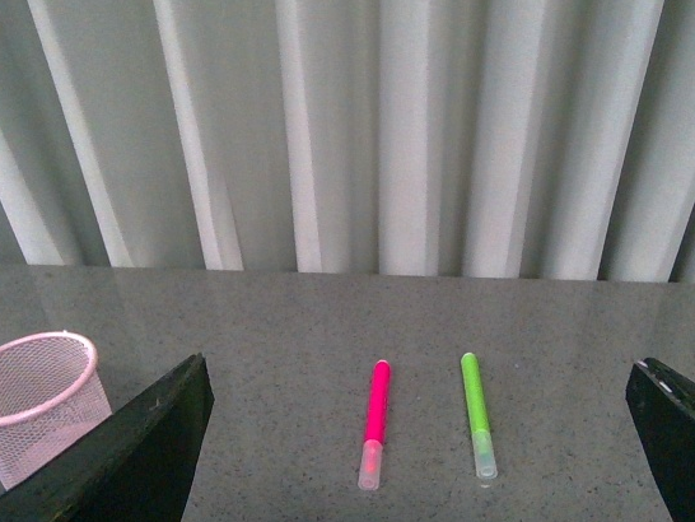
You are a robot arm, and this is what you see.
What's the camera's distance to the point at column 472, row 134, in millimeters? 587 mm
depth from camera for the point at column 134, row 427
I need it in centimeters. 8 cm
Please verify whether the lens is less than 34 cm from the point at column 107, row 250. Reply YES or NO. NO
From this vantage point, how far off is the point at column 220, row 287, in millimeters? 641 mm
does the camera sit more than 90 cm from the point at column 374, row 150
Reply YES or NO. NO
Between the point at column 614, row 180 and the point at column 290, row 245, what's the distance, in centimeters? 40 cm
